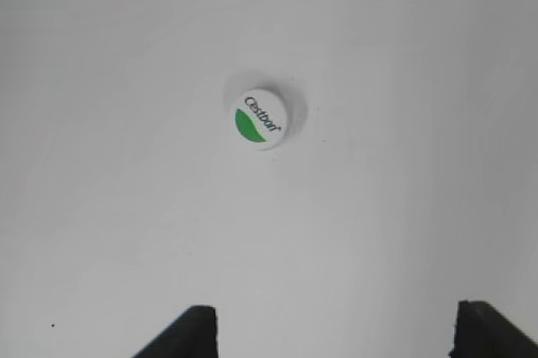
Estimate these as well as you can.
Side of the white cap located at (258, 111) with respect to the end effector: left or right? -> left
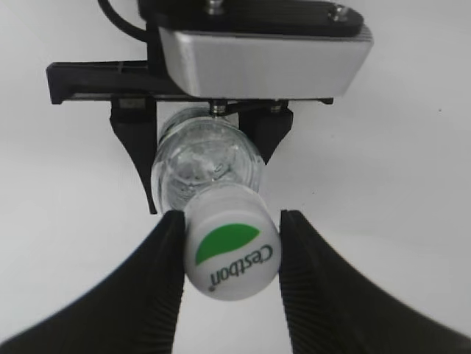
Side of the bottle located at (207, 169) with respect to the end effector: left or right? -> left
